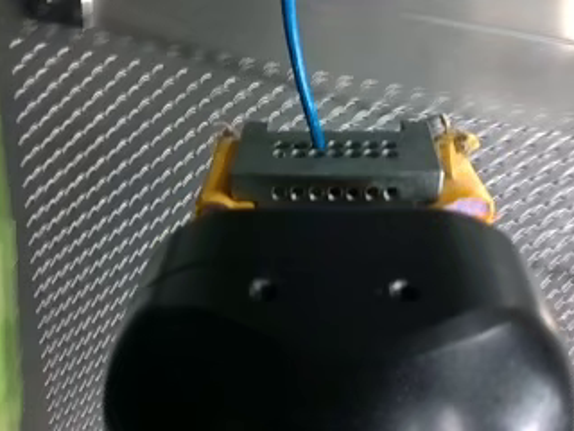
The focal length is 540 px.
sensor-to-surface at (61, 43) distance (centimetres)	45.4
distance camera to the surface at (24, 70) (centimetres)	47.0
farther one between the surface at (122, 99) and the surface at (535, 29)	surface at (122, 99)
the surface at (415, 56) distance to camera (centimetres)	41.7
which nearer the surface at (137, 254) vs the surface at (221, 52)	surface at (221, 52)
